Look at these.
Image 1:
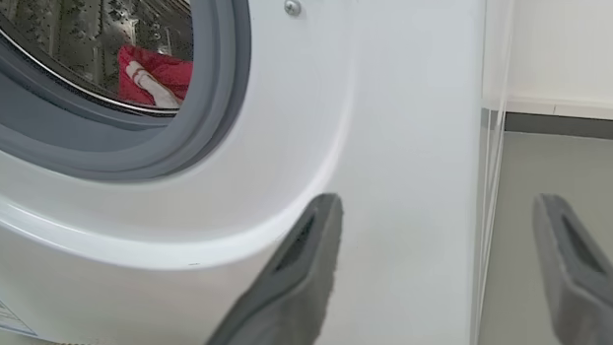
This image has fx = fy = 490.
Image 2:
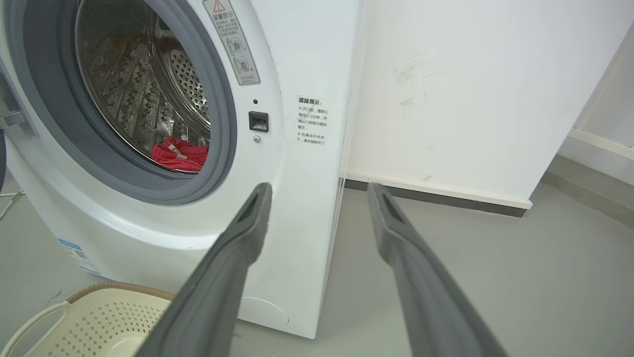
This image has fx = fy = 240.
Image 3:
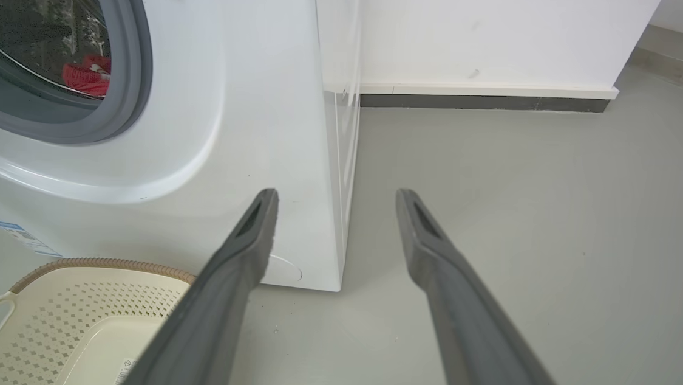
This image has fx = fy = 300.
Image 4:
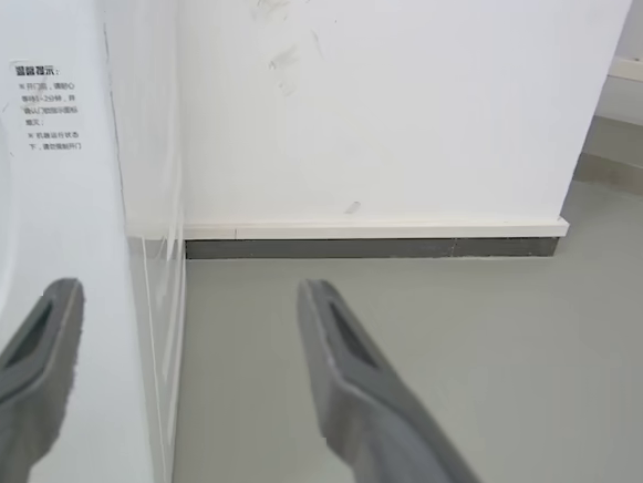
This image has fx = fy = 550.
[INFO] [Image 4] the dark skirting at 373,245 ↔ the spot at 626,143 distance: 28.2 inches
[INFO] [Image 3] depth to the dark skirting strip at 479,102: 33.4 inches
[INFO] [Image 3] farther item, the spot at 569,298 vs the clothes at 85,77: The spot at 569,298
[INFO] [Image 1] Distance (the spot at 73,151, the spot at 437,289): 11.9 inches
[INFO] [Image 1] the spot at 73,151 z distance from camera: 17.0 inches
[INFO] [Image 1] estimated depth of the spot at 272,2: 10.8 inches
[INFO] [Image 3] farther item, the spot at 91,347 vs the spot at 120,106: The spot at 91,347
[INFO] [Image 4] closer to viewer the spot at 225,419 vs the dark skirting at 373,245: The spot at 225,419
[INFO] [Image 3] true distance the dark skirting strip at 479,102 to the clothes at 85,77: 34.7 inches
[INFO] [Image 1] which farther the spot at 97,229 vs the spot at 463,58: The spot at 97,229
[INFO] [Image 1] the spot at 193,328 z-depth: 20.3 inches
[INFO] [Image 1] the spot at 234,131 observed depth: 13.7 inches
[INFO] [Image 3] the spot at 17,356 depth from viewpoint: 14.9 inches
